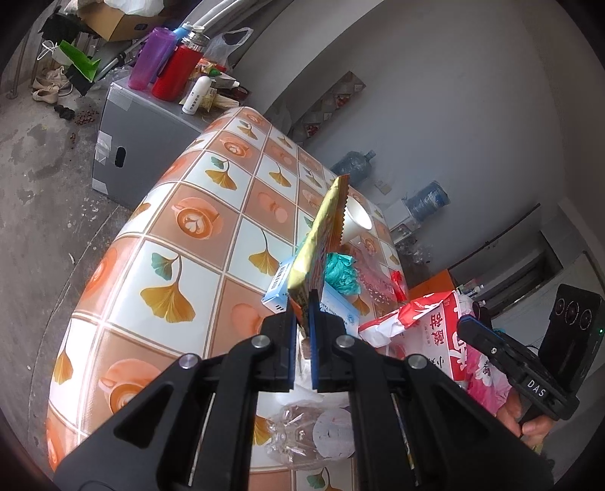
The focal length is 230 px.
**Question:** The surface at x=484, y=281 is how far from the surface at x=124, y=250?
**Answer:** ~4536 millimeters

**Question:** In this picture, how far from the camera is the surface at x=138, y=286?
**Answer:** ~163 millimeters

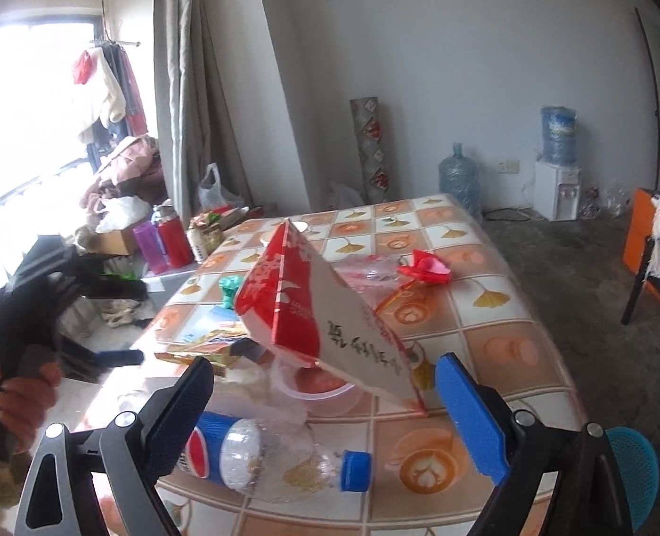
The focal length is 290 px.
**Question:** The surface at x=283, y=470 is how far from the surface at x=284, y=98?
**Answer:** ~1296 millimeters

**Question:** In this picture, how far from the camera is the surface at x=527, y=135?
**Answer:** ~1457 millimeters

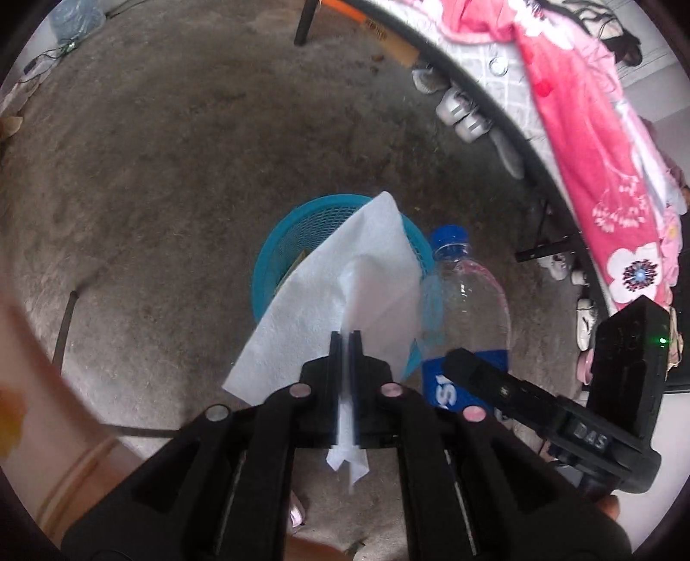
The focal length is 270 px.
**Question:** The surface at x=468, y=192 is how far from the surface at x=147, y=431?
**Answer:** ~1049 millimeters

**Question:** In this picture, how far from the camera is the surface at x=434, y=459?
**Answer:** ~52 millimeters

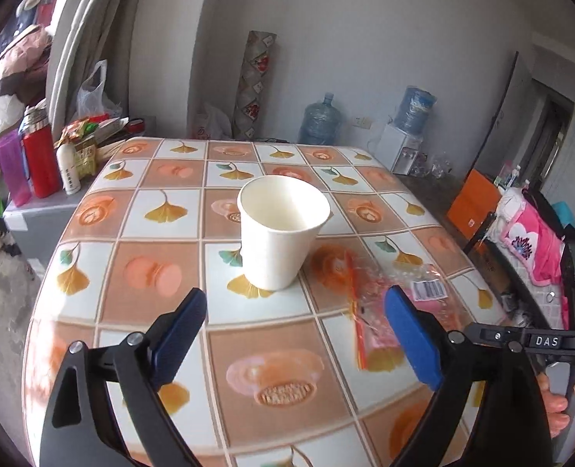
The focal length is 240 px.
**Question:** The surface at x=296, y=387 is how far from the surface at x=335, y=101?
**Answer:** ~1774 millimeters

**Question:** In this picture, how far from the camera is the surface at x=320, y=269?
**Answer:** ~246 millimeters

